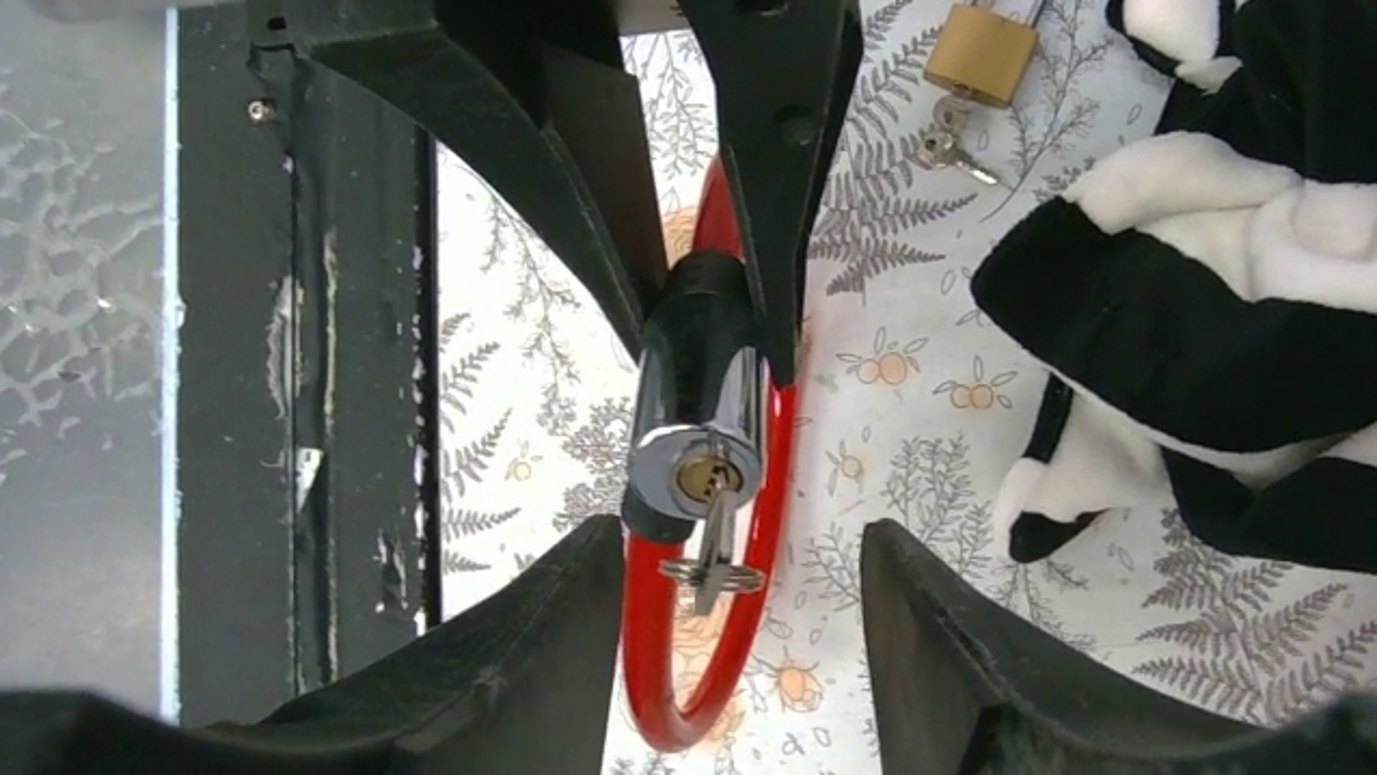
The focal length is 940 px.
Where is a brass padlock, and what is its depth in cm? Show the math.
Location: (983, 48)
Endpoints: (954, 4), (1037, 41)
Size in the image = sqrt((1037 - 954)**2 + (41 - 4)**2) = 91 px
True size ~ 3.6 cm
Depth = focal length * true size / size in the image = 940 * 3.6 / 91 = 37.2 cm
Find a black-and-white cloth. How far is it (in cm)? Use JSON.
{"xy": [1326, 290], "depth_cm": 26.5}
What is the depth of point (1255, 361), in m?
0.28
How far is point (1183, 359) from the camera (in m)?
0.30
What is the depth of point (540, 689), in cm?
9.2
